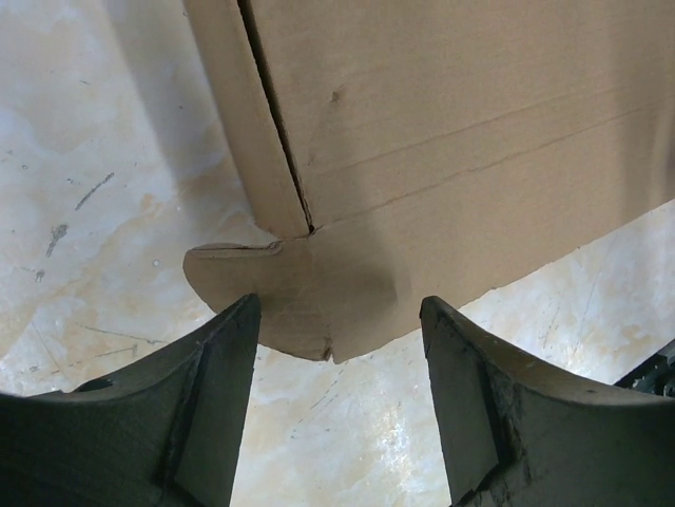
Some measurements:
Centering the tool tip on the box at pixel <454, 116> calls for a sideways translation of four centimetres to the right.
